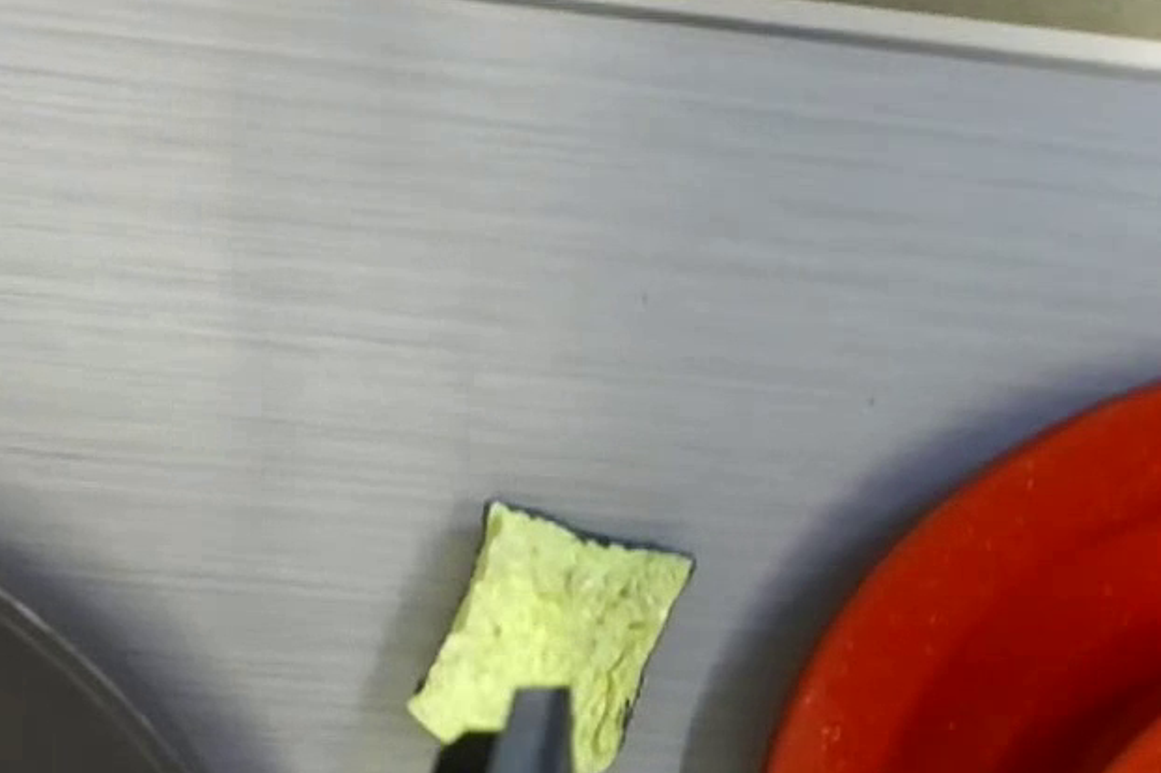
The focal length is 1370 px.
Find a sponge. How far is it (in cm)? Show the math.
Position in the image: (568, 602)
Opposite edges: (460, 607), (640, 679)
Apparent span = sqrt((640 - 460)^2 + (679 - 607)^2) = 194 px
Real span: about 4.7 cm
Depth = focal length * real span / apparent span = 1370 * 4.7 / 194 = 33.2 cm
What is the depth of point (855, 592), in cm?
32.5
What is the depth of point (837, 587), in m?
0.35
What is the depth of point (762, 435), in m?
0.33
